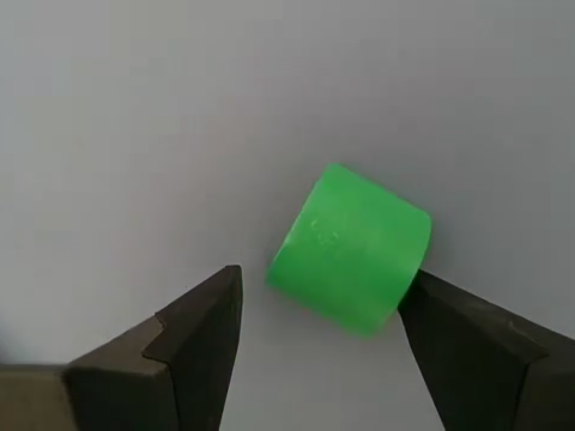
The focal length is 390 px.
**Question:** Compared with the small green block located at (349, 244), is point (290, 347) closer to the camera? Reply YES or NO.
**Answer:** NO

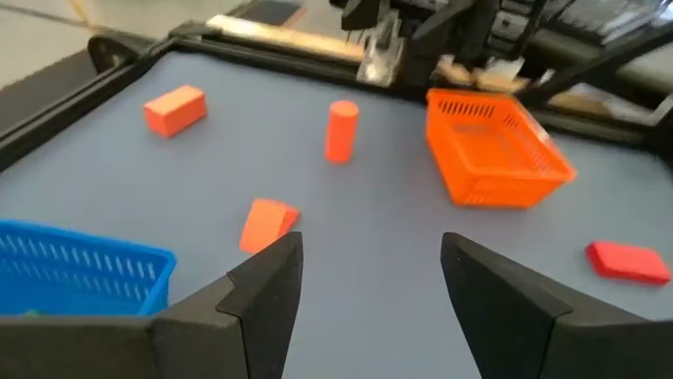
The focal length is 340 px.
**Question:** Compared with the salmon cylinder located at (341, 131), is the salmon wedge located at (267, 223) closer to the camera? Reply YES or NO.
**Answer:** YES

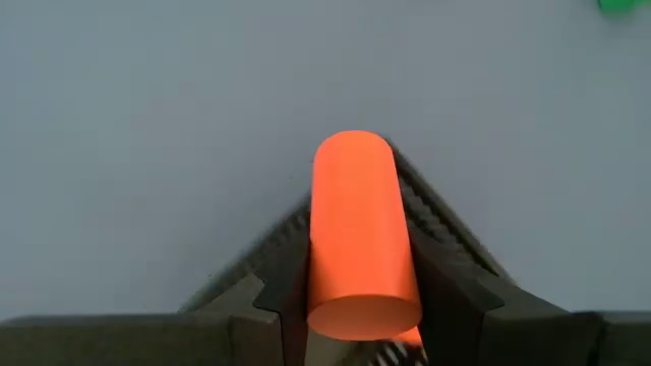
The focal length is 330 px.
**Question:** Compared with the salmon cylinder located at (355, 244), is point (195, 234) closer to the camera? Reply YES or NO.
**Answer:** NO

